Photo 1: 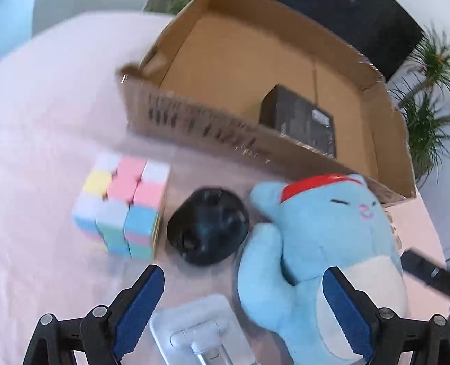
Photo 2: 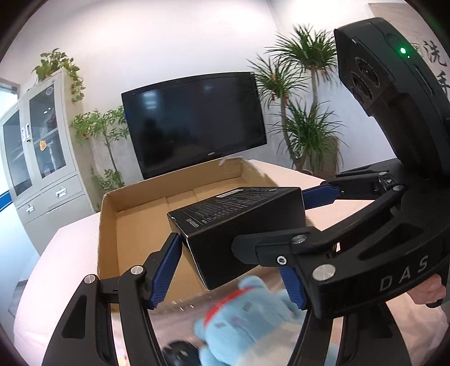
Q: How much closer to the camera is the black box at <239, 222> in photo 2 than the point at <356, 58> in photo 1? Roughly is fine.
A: 24 centimeters
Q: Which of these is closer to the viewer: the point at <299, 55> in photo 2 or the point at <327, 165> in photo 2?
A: the point at <299, 55> in photo 2
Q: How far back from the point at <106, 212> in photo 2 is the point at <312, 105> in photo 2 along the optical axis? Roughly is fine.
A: 95 centimeters
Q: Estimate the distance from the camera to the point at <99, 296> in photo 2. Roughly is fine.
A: 6 centimeters
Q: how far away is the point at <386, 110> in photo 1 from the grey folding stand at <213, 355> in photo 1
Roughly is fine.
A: 49 centimeters
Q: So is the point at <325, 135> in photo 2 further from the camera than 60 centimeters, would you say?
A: yes
